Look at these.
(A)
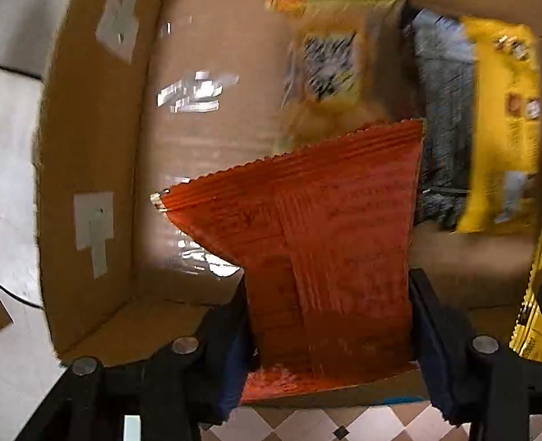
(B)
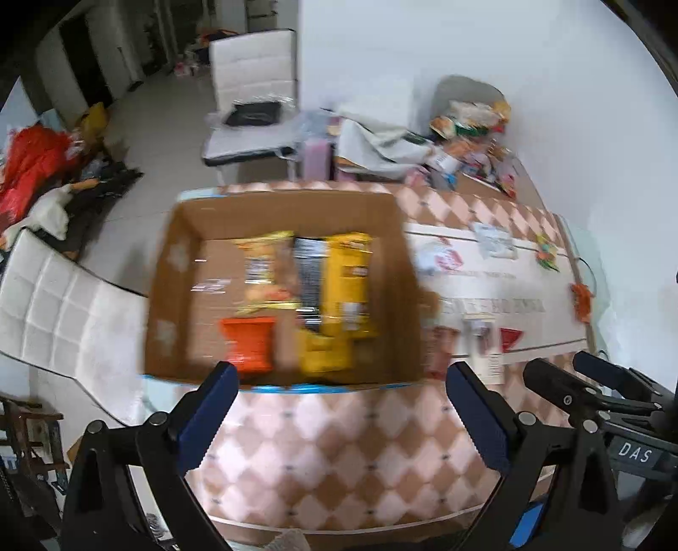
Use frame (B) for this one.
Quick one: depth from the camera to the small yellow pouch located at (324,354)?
32cm.
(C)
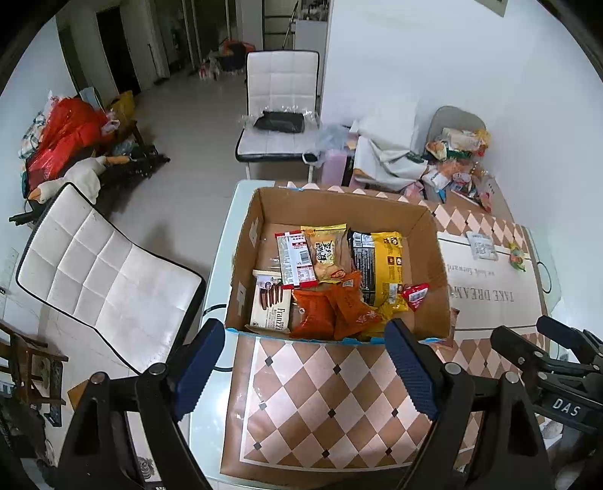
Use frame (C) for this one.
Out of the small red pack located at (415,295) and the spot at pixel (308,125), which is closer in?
The small red pack located at (415,295), I think.
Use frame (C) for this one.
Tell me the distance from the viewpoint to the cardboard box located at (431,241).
It's about 38cm away.
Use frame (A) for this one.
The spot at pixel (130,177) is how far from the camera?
That's 23cm.
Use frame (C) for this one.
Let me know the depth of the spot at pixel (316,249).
It's 41cm away.
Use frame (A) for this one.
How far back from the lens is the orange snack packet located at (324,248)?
Looks like 9cm.
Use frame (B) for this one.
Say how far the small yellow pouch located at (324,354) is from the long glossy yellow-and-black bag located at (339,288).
They're about 9cm apart.
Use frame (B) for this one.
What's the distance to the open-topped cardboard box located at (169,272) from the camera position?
Approximately 31cm.
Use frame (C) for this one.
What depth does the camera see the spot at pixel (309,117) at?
Around 118cm.
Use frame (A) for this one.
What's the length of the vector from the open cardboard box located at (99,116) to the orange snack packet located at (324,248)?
Close to 16cm.
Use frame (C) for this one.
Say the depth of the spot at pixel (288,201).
The camera is 42cm from the spot at pixel (288,201).
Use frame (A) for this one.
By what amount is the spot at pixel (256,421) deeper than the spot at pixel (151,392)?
By about 20cm.
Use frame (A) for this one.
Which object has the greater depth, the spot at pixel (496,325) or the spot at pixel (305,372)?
I'd go with the spot at pixel (496,325).
